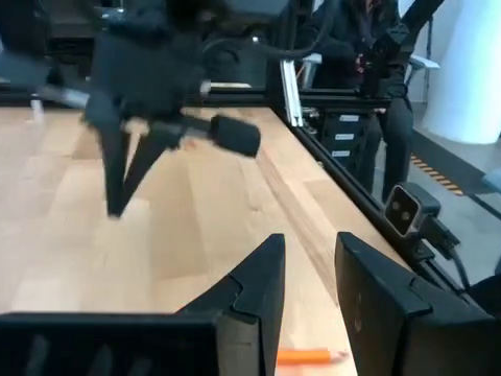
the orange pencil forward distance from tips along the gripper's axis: 8.1 centimeters
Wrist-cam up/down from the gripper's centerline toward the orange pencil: down
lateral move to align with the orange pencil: left: 0.4 centimeters
